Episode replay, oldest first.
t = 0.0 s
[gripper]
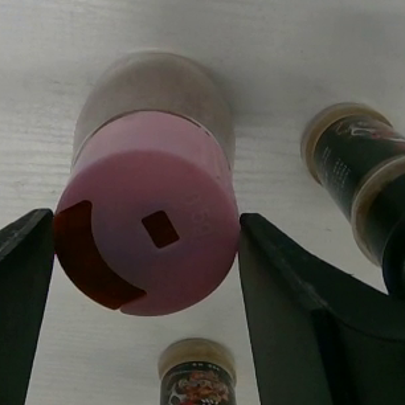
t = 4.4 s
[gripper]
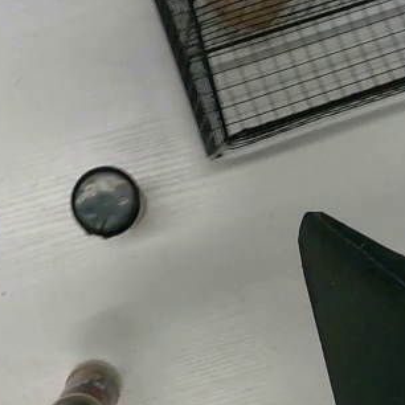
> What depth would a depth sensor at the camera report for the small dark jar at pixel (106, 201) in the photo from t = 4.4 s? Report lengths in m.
0.297 m
